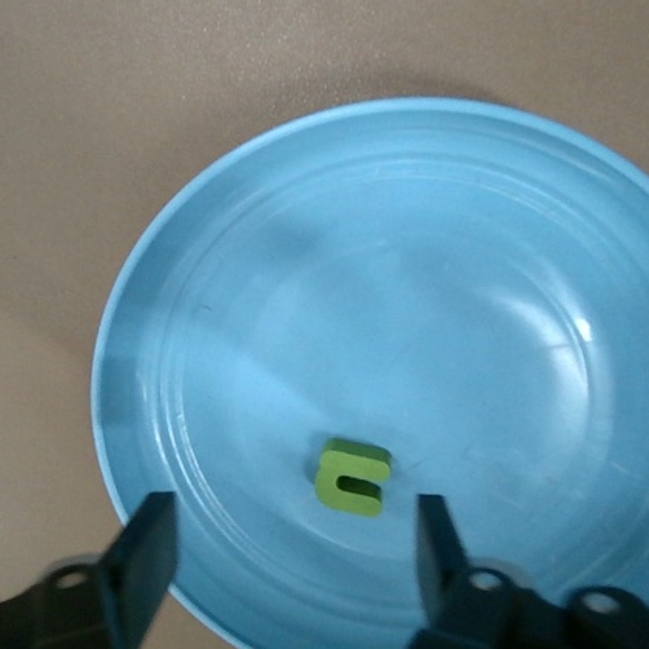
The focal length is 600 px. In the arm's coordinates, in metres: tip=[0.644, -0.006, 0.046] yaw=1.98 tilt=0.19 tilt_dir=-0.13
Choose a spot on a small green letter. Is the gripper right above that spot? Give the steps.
Small green letter: pixel (353, 477)
Spot straight below the gripper: (313, 469)
Gap right in the picture ≈ 0.014 m
Gap up in the picture ≈ -0.003 m
Picture right, in the arm's axes = (cos(yaw), sin(yaw)) = (cos(1.98), sin(1.98)) = (-0.398, 0.917)
Picture up, in the arm's axes = (-sin(yaw), cos(yaw)) = (-0.917, -0.398)
Move = gap right × picture right + gap up × picture up = 0.014 × (-0.398, 0.917) + (-0.003) × (-0.917, -0.398) = (-0.003, 0.014) m
Goal = tip + move = (0.644, -0.006) + (-0.003, 0.014) = (0.641, 0.008) m
Length of the move = √((-0.003)² + 0.014²) = 0.014 m
Lined up (within 0.02 m)? 0.014 < 0.02, so yes
